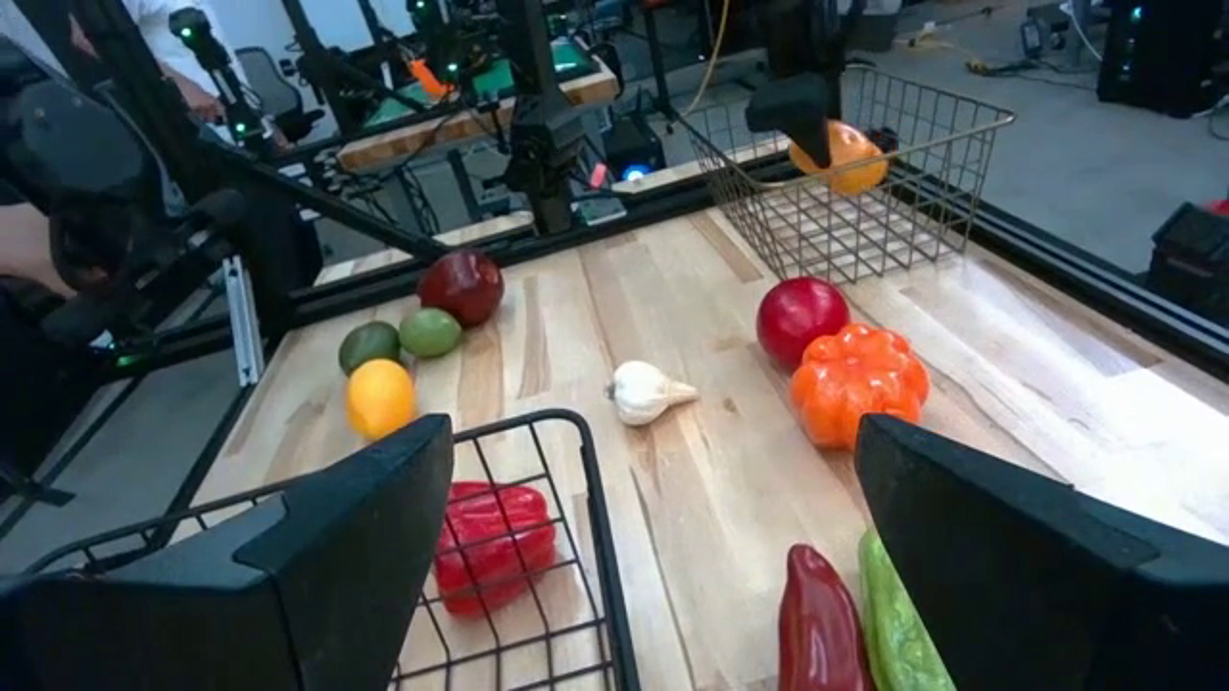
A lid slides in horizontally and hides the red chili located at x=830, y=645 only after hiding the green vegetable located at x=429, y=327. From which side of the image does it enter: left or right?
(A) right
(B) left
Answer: B
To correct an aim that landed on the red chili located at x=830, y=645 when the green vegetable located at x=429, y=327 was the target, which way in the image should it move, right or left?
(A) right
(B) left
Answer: B
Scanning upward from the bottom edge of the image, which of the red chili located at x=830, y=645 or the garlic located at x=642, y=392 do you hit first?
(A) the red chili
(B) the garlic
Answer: A
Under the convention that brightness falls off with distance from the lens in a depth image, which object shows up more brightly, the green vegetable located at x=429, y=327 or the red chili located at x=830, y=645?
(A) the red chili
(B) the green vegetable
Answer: A
